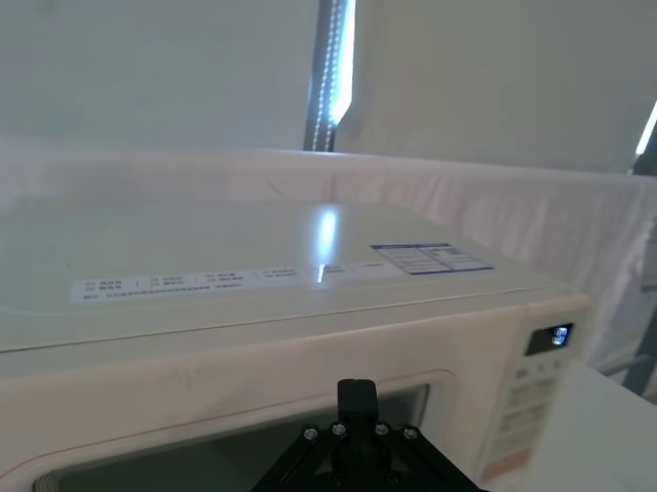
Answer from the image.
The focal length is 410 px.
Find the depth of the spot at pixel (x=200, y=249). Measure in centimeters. 31.2 cm.
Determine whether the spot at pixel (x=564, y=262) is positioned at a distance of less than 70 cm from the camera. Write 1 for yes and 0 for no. 0
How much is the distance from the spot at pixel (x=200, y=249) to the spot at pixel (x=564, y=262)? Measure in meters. Roughly 0.916 m in a straight line.
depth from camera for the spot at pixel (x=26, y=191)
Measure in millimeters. Its depth is about 404 mm.
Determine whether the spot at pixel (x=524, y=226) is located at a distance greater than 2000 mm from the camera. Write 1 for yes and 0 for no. 0
